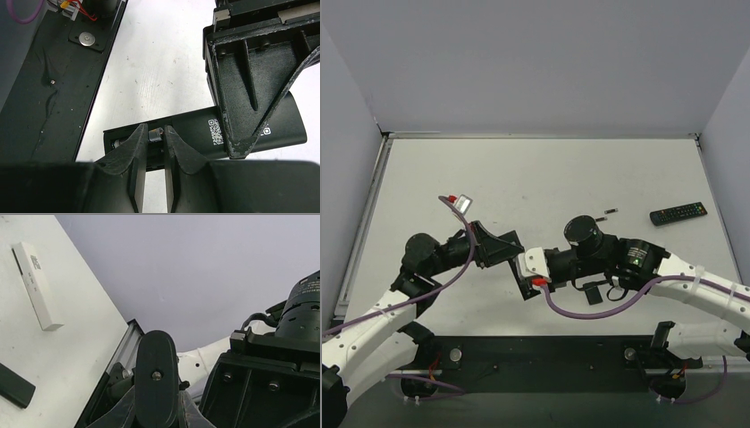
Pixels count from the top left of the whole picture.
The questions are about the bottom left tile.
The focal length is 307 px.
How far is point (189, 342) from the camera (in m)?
0.857
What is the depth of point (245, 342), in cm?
20.2
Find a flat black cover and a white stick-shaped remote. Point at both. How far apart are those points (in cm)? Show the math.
Flat black cover: pixel (10, 384), depth ≈ 38.7 cm
White stick-shaped remote: pixel (39, 286), depth ≈ 49.3 cm
Offset across the image ≈ 15.1 cm
Depth offset = 49.3 - 38.7 = 10.6 cm
Total distance = √(offset across the image² + depth offset²) = √(15.1² + 10.6²) = 18.4 cm
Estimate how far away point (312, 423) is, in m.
0.170
